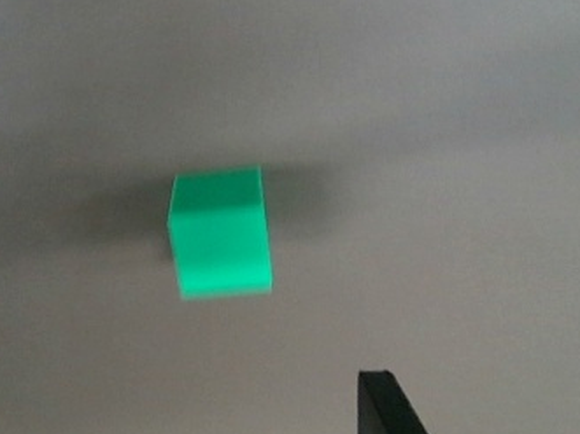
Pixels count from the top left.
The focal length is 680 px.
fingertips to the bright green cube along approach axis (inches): 3.1
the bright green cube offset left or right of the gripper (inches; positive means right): +0.7
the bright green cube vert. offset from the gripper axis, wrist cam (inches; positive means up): +1.0
